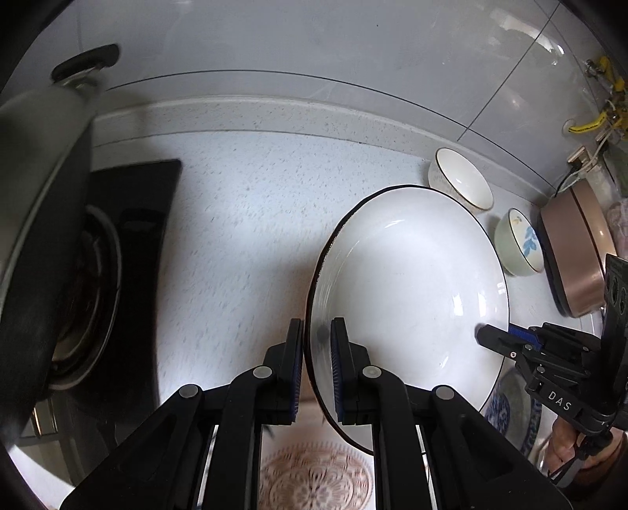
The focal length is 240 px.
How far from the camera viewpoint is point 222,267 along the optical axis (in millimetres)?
210

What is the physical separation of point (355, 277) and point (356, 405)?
0.103 meters

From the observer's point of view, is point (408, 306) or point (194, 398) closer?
point (194, 398)

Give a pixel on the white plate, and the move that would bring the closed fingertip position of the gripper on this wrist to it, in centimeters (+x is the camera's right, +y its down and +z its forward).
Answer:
(408, 283), offset (7.4, -2.0, 5.2)

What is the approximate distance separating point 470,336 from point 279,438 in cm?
19.0

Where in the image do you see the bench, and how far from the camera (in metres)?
(243, 220), 0.233 metres

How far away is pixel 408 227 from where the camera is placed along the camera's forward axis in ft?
0.611

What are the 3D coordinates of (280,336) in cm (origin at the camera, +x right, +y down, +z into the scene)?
(-3.0, 6.1, 20.0)

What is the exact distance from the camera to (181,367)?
16.6 cm

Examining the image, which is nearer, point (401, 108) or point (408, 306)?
point (408, 306)

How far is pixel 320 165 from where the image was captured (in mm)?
290

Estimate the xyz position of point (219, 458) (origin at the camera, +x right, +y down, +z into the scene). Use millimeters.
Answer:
(-24, 48, 42)

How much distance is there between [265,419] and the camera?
6.7 cm

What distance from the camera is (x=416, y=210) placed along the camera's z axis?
7.25 inches

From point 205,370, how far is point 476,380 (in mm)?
236

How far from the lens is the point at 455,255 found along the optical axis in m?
0.198

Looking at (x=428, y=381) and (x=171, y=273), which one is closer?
(x=428, y=381)

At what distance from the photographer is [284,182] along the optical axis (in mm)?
264

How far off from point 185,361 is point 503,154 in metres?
0.659
